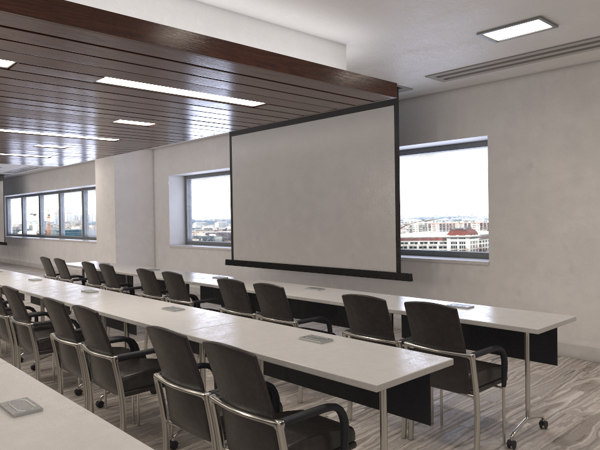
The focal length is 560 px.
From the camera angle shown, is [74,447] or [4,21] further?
[4,21]

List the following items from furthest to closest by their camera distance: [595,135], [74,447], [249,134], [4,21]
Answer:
1. [249,134]
2. [595,135]
3. [4,21]
4. [74,447]

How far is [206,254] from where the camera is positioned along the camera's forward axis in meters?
10.4

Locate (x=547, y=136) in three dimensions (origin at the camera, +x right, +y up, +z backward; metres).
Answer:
(2.56, 0.92, -5.76)

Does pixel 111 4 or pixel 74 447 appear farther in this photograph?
pixel 111 4

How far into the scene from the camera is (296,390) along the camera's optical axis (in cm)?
470

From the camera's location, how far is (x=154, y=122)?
576 cm

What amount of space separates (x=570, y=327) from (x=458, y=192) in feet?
6.93

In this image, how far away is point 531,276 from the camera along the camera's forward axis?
5926mm

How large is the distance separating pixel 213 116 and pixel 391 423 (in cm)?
328

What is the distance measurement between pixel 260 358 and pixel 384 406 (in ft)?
2.12

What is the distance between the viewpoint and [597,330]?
17.9 ft

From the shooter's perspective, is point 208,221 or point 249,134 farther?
point 208,221

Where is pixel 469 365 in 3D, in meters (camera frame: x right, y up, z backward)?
(1.08, -0.89, -3.55)

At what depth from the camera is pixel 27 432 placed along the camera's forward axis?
5.92 ft

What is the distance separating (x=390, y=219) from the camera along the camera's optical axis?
6474mm

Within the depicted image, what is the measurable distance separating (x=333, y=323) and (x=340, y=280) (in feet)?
8.90

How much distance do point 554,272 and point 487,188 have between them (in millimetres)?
1387

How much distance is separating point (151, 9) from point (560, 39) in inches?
133

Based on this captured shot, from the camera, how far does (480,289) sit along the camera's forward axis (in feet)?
20.8

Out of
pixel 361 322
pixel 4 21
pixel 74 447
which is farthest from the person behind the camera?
pixel 361 322

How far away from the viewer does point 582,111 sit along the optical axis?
18.1 ft

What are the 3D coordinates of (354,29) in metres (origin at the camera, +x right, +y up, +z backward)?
(0.43, 1.54, -4.37)
